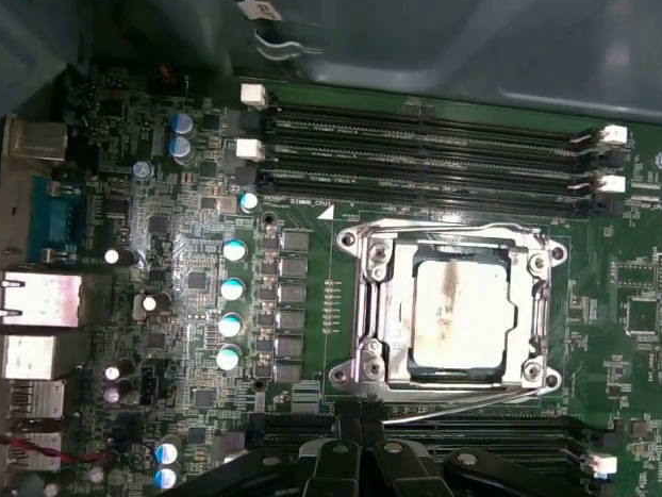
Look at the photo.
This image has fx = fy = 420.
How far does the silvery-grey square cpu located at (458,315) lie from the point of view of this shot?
172mm
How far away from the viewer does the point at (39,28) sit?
104mm
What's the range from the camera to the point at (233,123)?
169mm
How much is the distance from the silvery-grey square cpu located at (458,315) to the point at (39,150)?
163mm
